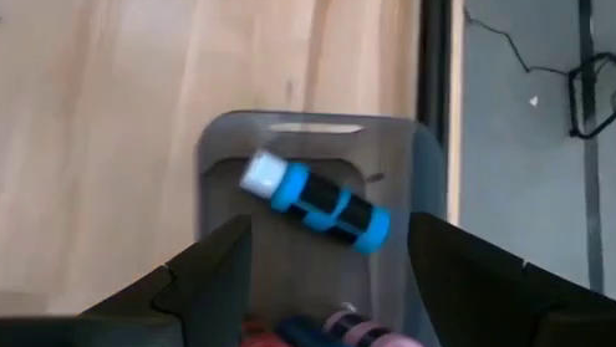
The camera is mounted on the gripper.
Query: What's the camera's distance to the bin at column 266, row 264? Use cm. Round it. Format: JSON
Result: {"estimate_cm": 28}
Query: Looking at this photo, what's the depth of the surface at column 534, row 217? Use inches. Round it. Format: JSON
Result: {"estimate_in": 56}
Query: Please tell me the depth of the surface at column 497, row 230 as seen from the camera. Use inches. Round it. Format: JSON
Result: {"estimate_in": 54}
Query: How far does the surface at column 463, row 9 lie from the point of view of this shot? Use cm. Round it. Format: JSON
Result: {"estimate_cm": 35}
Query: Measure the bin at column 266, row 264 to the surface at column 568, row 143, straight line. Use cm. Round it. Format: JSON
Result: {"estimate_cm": 160}
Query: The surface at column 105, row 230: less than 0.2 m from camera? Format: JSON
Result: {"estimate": false}
